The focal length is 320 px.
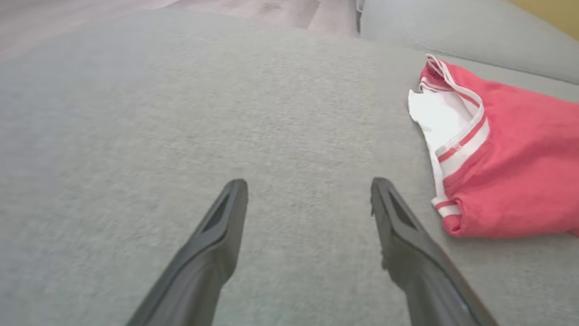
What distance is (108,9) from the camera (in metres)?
1.491

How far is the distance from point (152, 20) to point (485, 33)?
0.635 meters

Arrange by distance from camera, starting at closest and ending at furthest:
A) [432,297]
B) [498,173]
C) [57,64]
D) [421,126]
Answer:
[432,297]
[498,173]
[421,126]
[57,64]

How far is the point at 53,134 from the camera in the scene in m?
0.205

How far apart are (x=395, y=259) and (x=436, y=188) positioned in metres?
0.129

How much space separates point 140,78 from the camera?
263mm

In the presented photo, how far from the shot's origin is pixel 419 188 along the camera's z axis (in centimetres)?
19.6

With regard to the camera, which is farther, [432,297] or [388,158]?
[388,158]

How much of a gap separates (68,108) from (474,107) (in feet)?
0.967

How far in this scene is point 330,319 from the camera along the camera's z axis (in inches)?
5.54

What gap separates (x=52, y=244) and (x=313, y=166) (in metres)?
0.141

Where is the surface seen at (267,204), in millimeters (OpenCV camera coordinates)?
(-12, 23, 178)

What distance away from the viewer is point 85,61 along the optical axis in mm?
284

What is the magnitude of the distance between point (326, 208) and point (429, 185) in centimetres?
7.2

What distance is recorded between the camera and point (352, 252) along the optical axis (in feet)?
0.534

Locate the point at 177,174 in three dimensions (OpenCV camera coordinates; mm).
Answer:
(-65, 7, 188)

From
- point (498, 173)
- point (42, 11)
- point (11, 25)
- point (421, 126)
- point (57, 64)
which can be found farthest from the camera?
point (42, 11)

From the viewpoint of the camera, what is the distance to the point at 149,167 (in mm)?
190

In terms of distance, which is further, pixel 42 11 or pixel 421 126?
pixel 42 11

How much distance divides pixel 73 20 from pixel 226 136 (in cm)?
150.4

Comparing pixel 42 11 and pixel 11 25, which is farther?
pixel 42 11

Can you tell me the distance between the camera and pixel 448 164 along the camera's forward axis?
198mm

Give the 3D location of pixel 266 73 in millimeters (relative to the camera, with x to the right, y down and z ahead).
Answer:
(-21, -80, 287)
